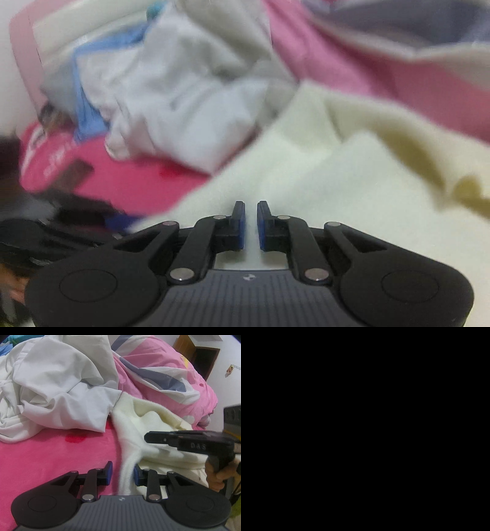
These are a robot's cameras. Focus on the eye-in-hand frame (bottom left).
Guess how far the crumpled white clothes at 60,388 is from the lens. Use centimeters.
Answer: 14.9 cm
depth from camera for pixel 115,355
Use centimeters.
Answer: 26.6 cm
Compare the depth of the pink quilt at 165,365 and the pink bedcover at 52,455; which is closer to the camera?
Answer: The pink bedcover
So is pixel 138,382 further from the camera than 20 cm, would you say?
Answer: Yes
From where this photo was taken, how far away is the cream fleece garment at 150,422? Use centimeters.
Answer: 26.3 cm
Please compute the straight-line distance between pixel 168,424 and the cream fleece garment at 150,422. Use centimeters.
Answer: 8.2 cm
